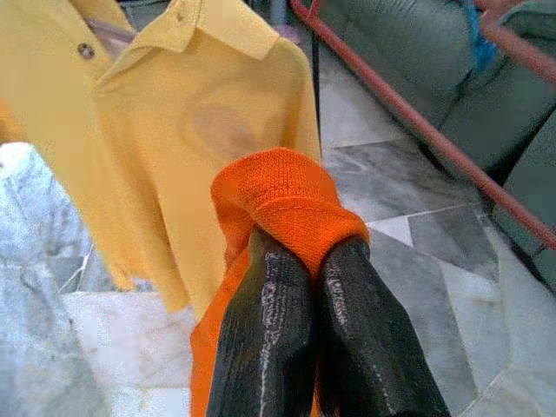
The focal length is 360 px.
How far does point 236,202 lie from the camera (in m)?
0.09

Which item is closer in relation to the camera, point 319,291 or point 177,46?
point 319,291

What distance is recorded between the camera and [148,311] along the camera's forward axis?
836 millimetres

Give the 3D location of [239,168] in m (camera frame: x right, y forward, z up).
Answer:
(-0.011, 0.092, 0.010)

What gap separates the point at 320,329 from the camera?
64mm

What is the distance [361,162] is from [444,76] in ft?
1.12

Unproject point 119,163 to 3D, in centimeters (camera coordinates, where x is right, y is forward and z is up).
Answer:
(-14.1, 30.7, 3.9)

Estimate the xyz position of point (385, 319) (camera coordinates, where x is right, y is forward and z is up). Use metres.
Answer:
(0.018, 0.061, -0.019)

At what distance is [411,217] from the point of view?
104.6 cm

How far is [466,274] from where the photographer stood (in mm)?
955

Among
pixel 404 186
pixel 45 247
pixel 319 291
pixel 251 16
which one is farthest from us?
pixel 404 186

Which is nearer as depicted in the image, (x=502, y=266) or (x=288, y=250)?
(x=288, y=250)

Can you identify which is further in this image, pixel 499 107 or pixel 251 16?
pixel 499 107

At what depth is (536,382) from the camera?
0.82 m

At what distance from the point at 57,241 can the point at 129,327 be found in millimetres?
315

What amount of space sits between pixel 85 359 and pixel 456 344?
2.804 feet

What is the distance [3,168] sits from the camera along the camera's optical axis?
1.04 metres

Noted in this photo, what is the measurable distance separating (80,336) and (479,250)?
3.438 feet

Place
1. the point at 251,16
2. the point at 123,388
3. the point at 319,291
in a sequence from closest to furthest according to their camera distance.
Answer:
the point at 319,291, the point at 251,16, the point at 123,388

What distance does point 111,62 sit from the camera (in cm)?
25.5

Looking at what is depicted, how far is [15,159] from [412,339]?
1.30 meters

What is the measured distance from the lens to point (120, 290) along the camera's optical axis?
85.7cm

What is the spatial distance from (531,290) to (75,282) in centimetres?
117.7
